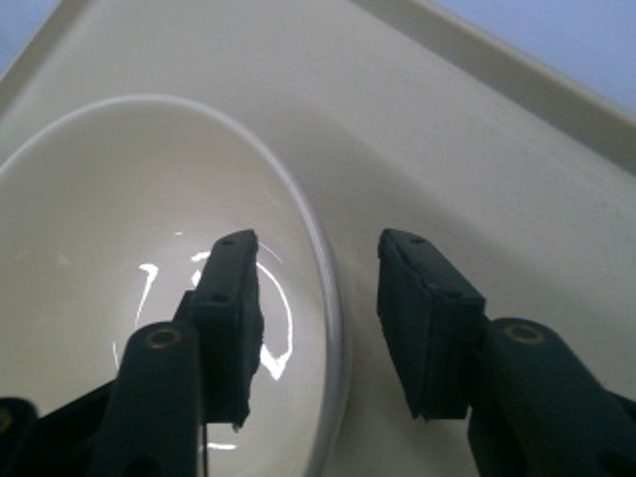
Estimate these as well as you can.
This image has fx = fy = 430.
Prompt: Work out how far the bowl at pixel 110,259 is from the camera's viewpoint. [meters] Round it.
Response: I'd say 0.15m.

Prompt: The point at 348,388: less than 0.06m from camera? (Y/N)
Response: N

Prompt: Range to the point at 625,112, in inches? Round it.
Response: The depth is 5in.

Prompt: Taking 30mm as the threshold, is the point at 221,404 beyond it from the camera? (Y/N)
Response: Y

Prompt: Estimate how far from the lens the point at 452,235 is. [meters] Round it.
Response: 0.14m from the camera.

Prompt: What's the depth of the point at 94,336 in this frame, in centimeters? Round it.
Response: 15cm from the camera.

